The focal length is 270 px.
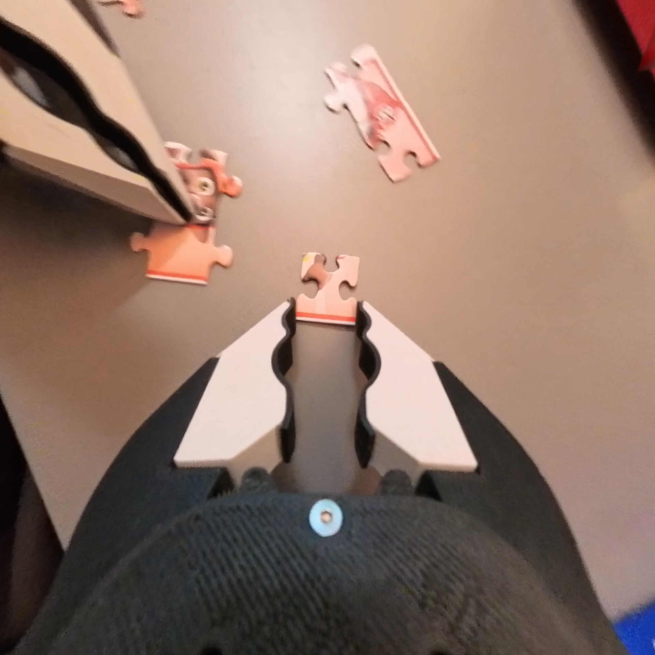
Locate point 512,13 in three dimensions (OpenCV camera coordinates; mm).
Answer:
(117, -199, 174)

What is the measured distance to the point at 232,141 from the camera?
160mm

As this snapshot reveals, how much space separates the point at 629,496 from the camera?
0.529 ft

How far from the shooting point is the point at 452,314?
162mm

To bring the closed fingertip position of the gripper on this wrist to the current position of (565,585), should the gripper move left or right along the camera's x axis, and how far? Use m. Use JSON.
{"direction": "right", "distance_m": 0.039}

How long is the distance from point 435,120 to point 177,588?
0.744 ft

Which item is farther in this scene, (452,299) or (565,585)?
(452,299)

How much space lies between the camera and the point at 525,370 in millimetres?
162

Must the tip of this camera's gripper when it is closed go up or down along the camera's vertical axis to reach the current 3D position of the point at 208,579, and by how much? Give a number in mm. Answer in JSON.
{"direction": "down", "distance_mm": 53}

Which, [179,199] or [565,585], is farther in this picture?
[179,199]

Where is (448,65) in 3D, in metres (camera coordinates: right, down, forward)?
(0.075, -0.162, 0.170)

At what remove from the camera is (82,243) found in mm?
151

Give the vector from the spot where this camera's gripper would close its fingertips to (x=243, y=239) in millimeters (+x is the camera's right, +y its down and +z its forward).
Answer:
(-48, -36, 4)

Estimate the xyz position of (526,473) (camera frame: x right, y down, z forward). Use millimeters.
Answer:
(44, 32, 61)

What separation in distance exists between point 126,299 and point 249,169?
3.98 inches

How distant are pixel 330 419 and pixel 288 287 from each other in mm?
78

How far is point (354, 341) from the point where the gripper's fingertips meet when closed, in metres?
0.028

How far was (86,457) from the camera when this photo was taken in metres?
0.145

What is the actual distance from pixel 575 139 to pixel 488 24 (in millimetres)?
91

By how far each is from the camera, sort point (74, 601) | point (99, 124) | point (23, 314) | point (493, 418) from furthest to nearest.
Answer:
1. point (23, 314)
2. point (99, 124)
3. point (493, 418)
4. point (74, 601)

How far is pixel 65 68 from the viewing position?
0.105 meters

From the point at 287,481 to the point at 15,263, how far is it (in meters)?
0.189

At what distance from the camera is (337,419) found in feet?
0.507

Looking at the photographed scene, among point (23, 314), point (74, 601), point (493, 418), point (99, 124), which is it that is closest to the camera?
point (74, 601)

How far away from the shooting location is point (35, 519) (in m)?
0.197

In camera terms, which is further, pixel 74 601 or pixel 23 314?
pixel 23 314

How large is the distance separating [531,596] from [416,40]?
0.254m
